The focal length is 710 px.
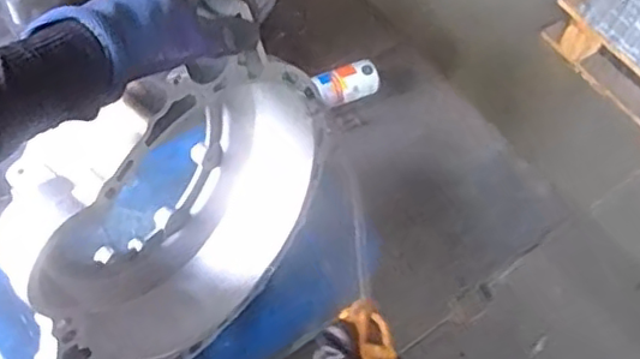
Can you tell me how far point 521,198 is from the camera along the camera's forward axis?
3.882ft

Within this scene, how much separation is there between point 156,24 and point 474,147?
84.1cm

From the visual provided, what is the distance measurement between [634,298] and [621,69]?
64.9cm

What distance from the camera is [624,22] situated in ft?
6.141

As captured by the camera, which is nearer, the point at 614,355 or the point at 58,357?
the point at 58,357

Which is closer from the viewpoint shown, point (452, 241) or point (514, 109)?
point (452, 241)

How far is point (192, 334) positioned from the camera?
0.724 m

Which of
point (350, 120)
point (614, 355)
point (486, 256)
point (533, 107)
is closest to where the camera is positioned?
point (486, 256)

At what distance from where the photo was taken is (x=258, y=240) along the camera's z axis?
3.406 ft

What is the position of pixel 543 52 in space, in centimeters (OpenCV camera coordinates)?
(63.2, -36.1, 207.9)

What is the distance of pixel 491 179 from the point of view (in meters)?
1.197

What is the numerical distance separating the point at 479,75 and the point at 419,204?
1.117 m

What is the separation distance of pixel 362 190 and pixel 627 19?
3.528 ft

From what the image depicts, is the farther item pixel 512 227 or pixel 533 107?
pixel 533 107

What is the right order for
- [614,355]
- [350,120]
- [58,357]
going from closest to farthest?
[58,357], [350,120], [614,355]

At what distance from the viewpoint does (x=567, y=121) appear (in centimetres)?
210.1

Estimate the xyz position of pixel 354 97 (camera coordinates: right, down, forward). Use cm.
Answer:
(5.9, -14.1, 123.9)

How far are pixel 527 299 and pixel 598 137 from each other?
26.48 inches

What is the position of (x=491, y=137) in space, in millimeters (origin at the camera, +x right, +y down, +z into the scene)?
(293, -72, 1243)

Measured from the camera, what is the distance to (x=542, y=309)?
5.319 feet

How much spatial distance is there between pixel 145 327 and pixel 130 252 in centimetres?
9.3

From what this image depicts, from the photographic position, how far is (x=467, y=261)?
1.119m

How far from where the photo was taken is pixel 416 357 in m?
1.537
